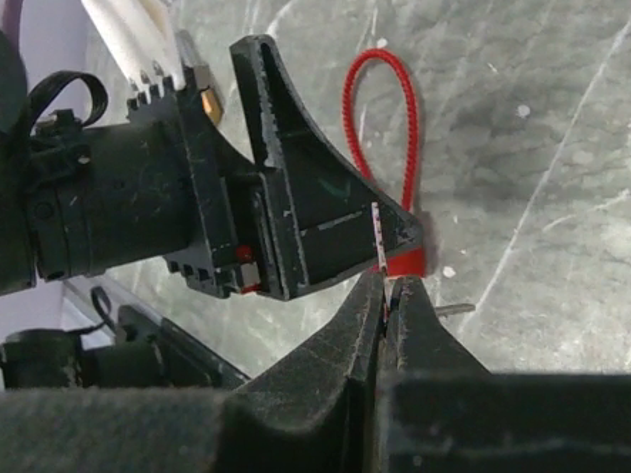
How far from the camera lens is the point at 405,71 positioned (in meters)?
0.344

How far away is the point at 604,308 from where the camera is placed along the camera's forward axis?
25.7 cm

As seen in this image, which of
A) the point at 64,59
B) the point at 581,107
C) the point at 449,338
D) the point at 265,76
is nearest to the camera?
the point at 449,338

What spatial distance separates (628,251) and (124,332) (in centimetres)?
52.1

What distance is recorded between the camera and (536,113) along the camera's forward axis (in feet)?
0.918

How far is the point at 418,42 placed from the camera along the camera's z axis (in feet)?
1.115

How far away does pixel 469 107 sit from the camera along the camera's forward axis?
1.027 feet

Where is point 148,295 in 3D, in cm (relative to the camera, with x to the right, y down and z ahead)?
(-16.1, 5.8, 65.0)

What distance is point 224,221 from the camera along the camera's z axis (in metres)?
0.249

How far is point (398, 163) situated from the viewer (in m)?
0.357

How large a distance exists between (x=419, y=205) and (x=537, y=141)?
0.084m

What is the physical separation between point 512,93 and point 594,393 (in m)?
0.282

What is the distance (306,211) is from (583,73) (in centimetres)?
13.8

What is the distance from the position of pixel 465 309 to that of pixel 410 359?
0.795ft

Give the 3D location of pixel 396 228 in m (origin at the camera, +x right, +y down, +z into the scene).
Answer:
(0.038, -0.004, 0.283)

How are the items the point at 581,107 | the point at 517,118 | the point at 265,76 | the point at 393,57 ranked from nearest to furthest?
the point at 265,76 → the point at 581,107 → the point at 517,118 → the point at 393,57

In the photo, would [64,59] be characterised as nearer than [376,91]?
No

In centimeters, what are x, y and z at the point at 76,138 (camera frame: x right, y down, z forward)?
(-8.8, -3.7, 24.6)

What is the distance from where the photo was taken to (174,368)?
0.579 meters

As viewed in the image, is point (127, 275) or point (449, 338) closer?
point (449, 338)

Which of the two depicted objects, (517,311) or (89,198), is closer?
(89,198)

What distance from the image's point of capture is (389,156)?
0.363 m

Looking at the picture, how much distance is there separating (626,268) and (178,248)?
0.618ft
